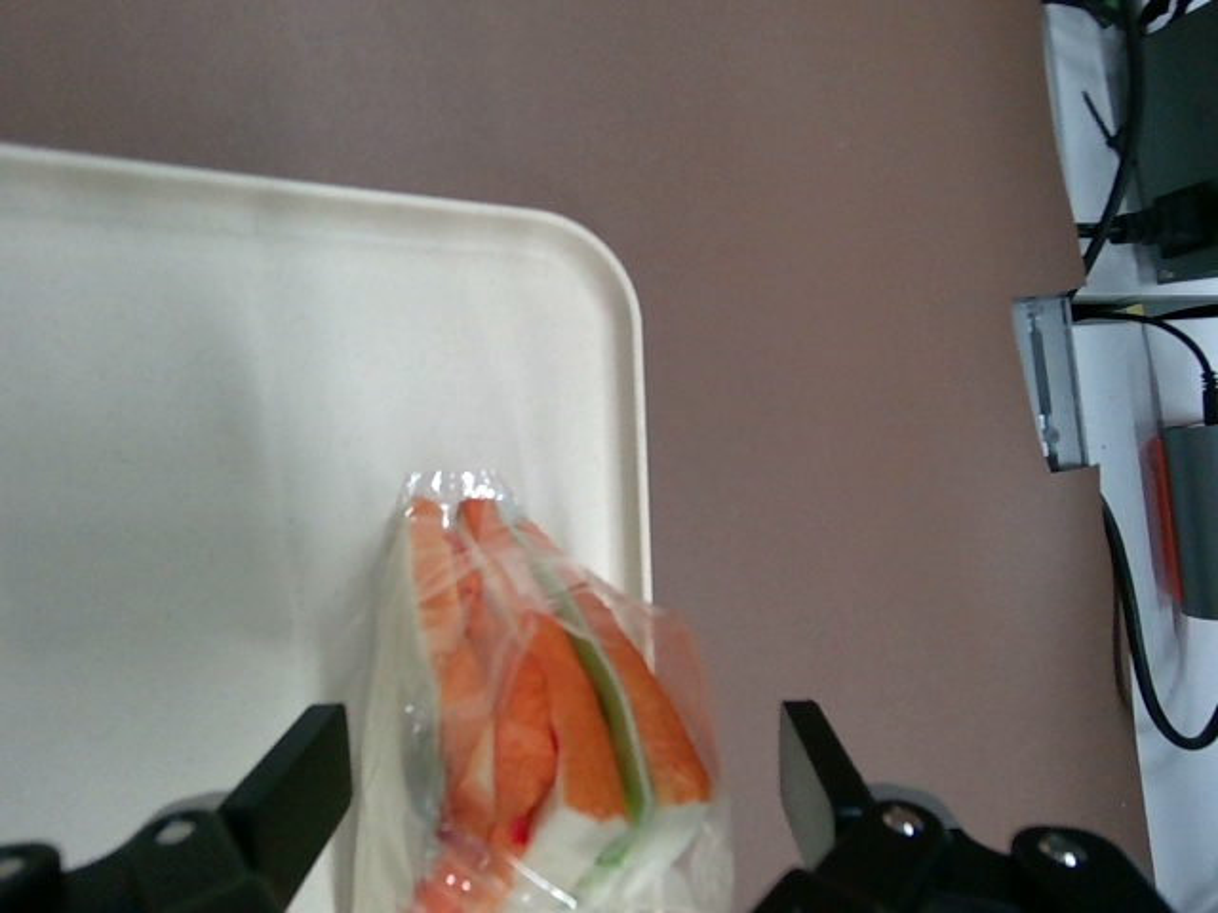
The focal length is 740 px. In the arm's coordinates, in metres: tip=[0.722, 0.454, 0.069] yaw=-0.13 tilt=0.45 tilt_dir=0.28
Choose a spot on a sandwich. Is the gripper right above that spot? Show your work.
Sandwich: at (552, 723)
Where the gripper would land: (571, 709)
Gap right in the image ≈ -0.011 m
Gap up in the image ≈ 0.004 m
Image right, in the arm's axes = (cos(yaw), sin(yaw)) = (cos(-0.13), sin(-0.13)) = (0.992, -0.130)
Image up, in the arm's axes = (-sin(yaw), cos(yaw)) = (0.130, 0.992)
Move = gap right * image right + gap up * image up = -0.011 * (0.992, -0.130) + 0.004 * (0.130, 0.992) = (-0.010, 0.005) m
Goal = tip + move = (0.722, 0.454) + (-0.010, 0.005) = (0.712, 0.459) m
Distance to move = sqrt((-0.010)^2 + 0.005^2) = 0.011 m
Lined up (within 0.02 m)? 0.011 < 0.02, so yes
